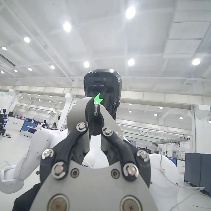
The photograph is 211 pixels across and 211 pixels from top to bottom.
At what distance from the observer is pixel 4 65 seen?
4.73 meters

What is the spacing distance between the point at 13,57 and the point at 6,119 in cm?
325.9

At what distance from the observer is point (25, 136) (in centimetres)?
477.0

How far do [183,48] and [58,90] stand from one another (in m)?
6.48

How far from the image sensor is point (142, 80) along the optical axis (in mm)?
4354

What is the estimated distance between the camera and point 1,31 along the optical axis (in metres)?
3.07

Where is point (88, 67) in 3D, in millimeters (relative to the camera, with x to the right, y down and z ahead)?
(-750, -1692, 4214)

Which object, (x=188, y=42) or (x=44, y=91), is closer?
(x=188, y=42)

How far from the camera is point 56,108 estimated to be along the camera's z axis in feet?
21.15

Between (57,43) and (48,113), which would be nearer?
(57,43)

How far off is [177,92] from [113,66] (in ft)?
10.76

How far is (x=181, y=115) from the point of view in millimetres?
5929

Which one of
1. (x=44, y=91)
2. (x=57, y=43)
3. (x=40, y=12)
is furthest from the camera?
(x=44, y=91)

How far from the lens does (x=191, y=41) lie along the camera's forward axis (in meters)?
2.64

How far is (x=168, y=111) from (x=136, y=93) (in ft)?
8.12

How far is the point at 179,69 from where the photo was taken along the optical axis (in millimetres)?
3537

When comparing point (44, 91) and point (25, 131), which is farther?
point (44, 91)

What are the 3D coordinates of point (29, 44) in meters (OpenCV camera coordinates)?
(-3.177, -2.590, 3.556)

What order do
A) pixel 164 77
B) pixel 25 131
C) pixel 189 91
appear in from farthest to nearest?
1. pixel 25 131
2. pixel 189 91
3. pixel 164 77

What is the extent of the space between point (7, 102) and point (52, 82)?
3257mm

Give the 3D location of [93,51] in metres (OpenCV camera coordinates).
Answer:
(-0.462, -2.006, 3.522)

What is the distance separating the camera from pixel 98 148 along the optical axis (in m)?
0.30

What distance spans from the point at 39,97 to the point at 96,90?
24.536 feet
